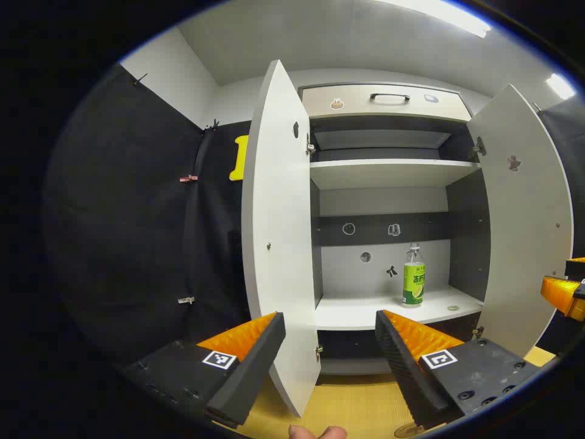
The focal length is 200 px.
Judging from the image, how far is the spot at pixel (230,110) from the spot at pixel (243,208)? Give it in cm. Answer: 135 cm
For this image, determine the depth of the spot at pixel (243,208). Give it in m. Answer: Its depth is about 0.20 m.
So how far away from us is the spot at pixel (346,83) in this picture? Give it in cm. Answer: About 45 cm.
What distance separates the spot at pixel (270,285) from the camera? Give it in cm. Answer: 22 cm, roughly.
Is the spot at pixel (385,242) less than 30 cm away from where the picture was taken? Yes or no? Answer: no
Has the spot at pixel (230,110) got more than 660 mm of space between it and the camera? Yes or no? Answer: yes
